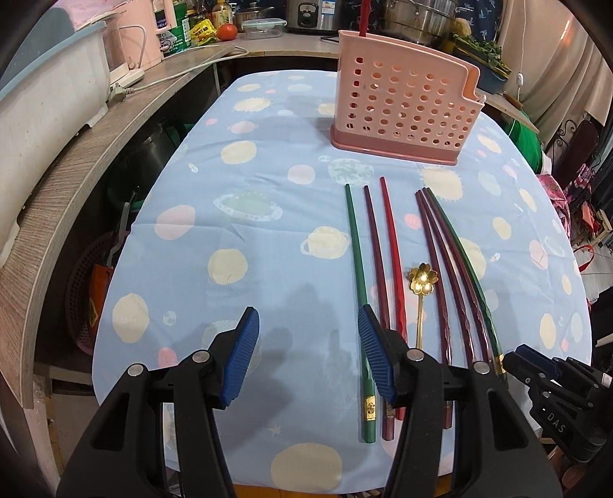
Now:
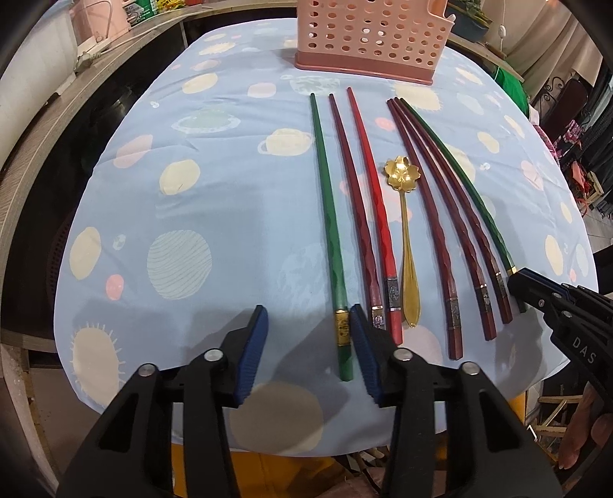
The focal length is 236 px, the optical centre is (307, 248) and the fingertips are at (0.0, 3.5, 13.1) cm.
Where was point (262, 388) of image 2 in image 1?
[298, 447]
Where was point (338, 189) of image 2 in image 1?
[369, 294]
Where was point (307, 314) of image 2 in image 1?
[338, 397]
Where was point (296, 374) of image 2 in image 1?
[325, 438]
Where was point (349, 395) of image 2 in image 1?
[368, 455]
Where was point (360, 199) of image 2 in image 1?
[386, 303]
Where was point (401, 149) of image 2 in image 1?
[424, 250]
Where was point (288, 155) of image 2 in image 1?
[328, 258]
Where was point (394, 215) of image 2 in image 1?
[412, 317]
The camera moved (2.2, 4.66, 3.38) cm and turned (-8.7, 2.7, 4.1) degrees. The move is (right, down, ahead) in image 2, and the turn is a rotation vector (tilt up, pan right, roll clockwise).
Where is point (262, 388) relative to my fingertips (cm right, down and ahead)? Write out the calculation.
Match in image 1: (298, 447)
Lens distortion: too large to triangulate
Estimated depth ≈ 11.1 cm
Right of the camera ≈ -2.5 cm
Down from the camera ≈ 7.6 cm
From the fingertips = (right, down, depth) − fingertips = (-2.5, 7.6, 11.1) − (0.0, 3.5, 13.1) = (-2.5, 4.1, -2.0) cm
Would the fingertips close on that exact spot? no
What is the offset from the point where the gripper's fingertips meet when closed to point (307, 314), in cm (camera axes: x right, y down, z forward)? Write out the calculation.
Match in image 1: (338, 397)
Lens distortion: too large to triangulate
Estimated depth ≈ 12.7 cm
Right of the camera = (x − centre x) × depth / focal length = (307 − 307) × 12.7 / 236 = 0.0 cm
Down from the camera = (y − centre y) × depth / focal length = (314 − 248) × 12.7 / 236 = 3.6 cm
From the fingertips = (right, down, depth) − fingertips = (0.0, 3.6, 12.7) − (0.0, 3.5, 13.1) = (0.0, 0.1, -0.4) cm
Would the fingertips close on that exact spot? yes
